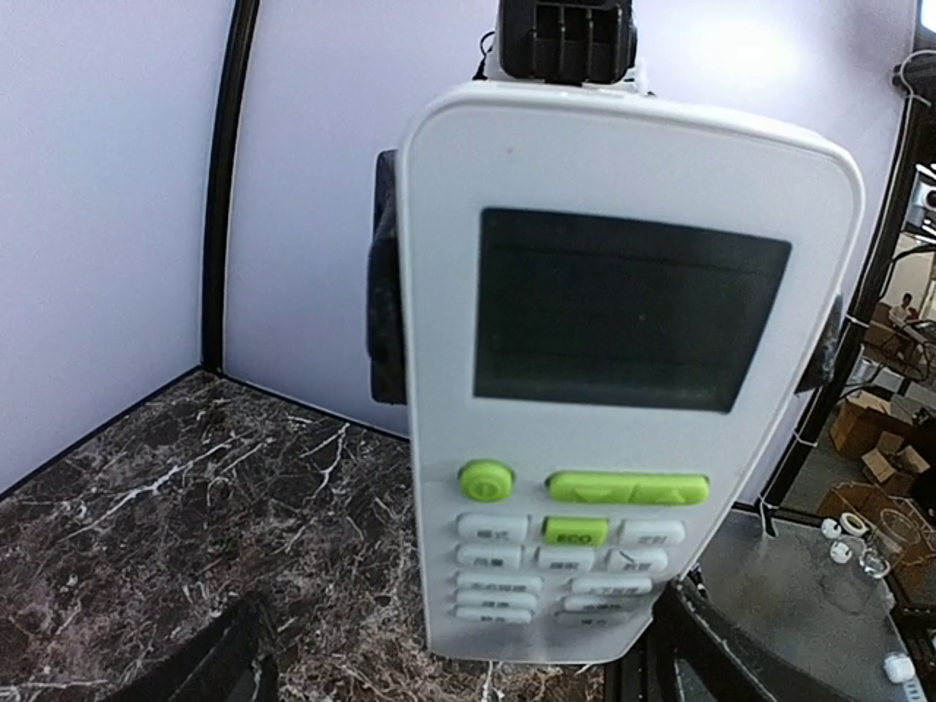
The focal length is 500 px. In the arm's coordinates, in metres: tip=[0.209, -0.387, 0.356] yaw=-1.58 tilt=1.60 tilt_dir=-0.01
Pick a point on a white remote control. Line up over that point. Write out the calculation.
White remote control: at (622, 259)
Where the gripper would land: (467, 619)
Gap right in the picture ≈ 0.002 m
Gap up in the picture ≈ -0.011 m (measured parallel to the ground, though from here the point appears above the landing spot)
Picture right, in the arm's axes = (cos(yaw), sin(yaw)) = (cos(-1.58), sin(-1.58)) = (-0.009, -1.000)
Picture up, in the arm's axes = (-sin(yaw), cos(yaw)) = (1.000, -0.009)
Move = gap right × picture right + gap up × picture up = 0.002 × (-0.009, -1.000) + (-0.011) × (1.000, -0.009) = (-0.011, -0.002) m
Goal = tip + move = (0.209, -0.387) + (-0.011, -0.002) = (0.198, -0.389) m
Length of the move = √((-0.011)² + (-0.002)²) = 0.011 m
Lined up before moving (within 0.02 m)? 0.011 < 0.02, so yes
